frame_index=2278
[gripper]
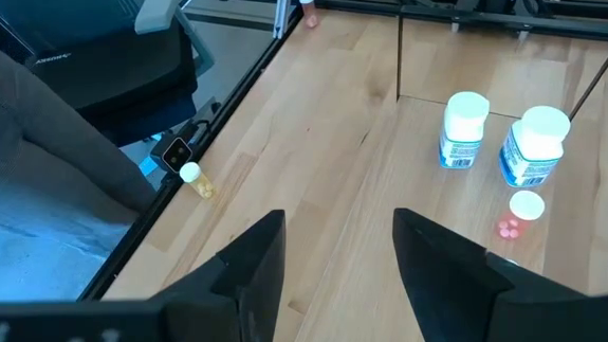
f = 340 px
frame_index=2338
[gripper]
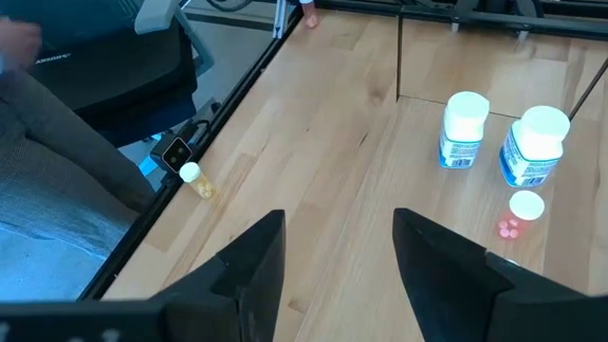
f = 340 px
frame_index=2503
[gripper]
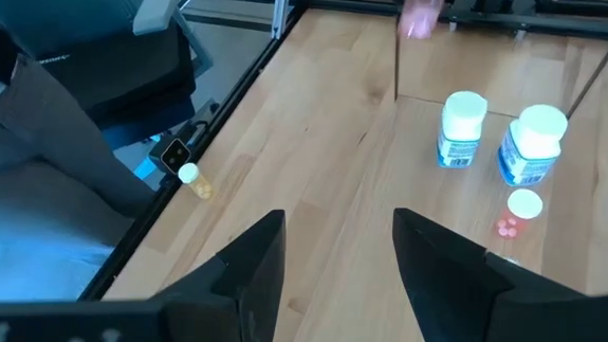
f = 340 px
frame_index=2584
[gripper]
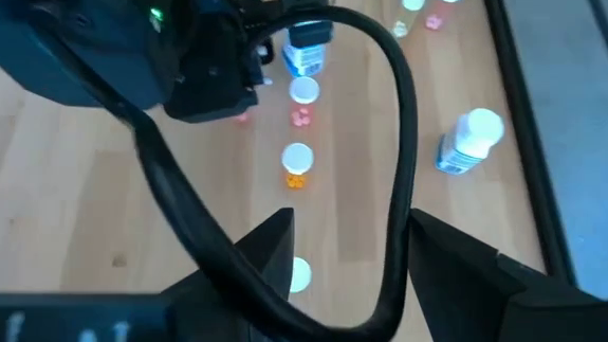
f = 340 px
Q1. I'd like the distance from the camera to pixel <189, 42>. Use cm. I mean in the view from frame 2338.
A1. The distance between the lens and pixel <189, 42> is 113.6 cm.

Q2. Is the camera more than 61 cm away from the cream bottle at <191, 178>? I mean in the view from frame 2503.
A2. no

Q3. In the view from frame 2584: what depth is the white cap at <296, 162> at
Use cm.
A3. Seen from the camera, the white cap at <296, 162> lies at a depth of 29.9 cm.

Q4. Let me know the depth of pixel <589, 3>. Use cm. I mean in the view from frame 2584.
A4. The distance between the lens and pixel <589, 3> is 172.2 cm.

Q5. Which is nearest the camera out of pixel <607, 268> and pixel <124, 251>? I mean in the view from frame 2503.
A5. Comparing pixel <607, 268> and pixel <124, 251>, the smaller distance from the camera belongs to pixel <607, 268>.

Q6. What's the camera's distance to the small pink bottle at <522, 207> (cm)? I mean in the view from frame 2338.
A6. From where the picture was taken, the small pink bottle at <522, 207> is about 29.9 cm away.

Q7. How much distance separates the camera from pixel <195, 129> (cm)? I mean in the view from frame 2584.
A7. The camera sees pixel <195, 129> at a depth of 37.2 cm.

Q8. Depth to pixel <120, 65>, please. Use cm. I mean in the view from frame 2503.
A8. From where the picture was taken, pixel <120, 65> is about 105.7 cm away.

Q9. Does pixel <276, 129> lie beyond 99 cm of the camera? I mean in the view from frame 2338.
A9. no

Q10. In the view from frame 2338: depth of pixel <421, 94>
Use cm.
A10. Pixel <421, 94> appears at a camera distance of 53.1 cm.

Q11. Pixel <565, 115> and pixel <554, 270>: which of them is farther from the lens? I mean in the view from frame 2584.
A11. Out of pixel <565, 115> and pixel <554, 270>, the one further from the camera is pixel <565, 115>.

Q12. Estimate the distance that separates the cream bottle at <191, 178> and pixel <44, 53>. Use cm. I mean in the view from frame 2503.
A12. Measured in 3D, the distance from the cream bottle at <191, 178> to pixel <44, 53> is 116.4 cm.

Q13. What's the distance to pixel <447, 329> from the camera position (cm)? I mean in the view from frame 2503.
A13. The photo places pixel <447, 329> at a depth of 7.6 cm.

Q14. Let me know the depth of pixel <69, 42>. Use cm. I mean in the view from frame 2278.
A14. Pixel <69, 42> lies at roughly 121.8 cm from the camera.

